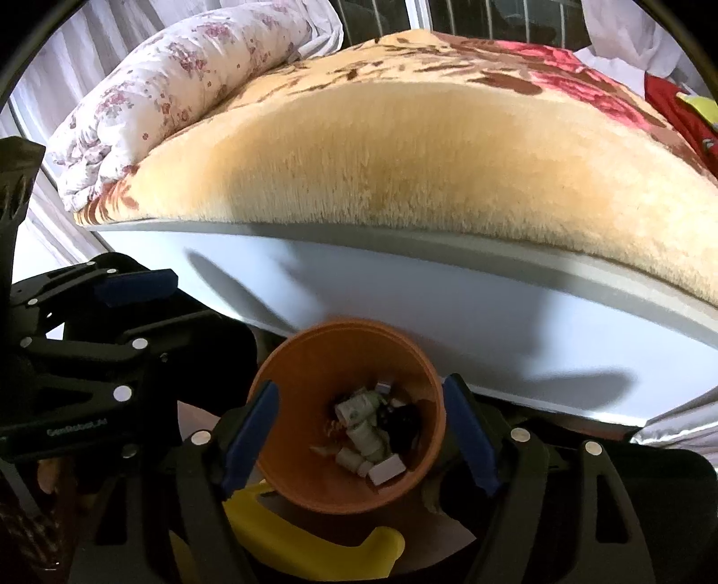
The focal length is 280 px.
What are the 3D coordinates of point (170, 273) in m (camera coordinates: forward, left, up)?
(0.151, 0.127, 0.025)

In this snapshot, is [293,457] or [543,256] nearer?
[543,256]

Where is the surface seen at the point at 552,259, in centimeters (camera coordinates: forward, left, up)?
(12.7, -10.8, 2.9)

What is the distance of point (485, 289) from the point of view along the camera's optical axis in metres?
0.207

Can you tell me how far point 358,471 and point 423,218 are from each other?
46.4 centimetres

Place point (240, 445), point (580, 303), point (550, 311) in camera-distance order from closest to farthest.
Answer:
point (240, 445)
point (580, 303)
point (550, 311)

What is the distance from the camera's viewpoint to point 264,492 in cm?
38.7

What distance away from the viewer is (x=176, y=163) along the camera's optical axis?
20.1cm

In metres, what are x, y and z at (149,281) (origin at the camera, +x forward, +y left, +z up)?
(0.136, 0.135, 0.019)

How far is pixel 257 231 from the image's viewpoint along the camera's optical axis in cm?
21.4

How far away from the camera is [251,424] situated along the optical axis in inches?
3.33

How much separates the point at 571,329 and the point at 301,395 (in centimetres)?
39.7

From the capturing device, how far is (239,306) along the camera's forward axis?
21.19 inches

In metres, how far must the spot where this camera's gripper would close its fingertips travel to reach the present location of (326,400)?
0.394

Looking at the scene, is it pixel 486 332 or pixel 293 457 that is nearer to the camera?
pixel 486 332

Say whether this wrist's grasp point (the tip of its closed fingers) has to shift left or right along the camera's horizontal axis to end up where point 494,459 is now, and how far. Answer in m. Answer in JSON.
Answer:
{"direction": "right", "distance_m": 0.038}

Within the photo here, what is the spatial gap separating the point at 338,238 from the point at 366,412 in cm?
37.6

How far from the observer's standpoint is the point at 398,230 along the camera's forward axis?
0.158 m

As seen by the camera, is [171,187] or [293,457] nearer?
[171,187]

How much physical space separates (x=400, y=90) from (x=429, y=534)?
2.153 ft

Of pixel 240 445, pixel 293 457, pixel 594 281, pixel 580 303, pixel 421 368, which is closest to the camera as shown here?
pixel 240 445

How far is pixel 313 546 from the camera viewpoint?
0.817ft

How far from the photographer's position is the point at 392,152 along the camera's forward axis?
12.1cm

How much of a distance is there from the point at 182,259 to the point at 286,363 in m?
0.294

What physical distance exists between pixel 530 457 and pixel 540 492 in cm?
1.4

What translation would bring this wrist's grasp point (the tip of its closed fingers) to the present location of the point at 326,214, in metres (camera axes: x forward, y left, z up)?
(0.032, 0.022, 0.096)

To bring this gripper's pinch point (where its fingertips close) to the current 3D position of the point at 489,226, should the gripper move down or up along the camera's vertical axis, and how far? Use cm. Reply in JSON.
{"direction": "up", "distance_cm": 7.9}
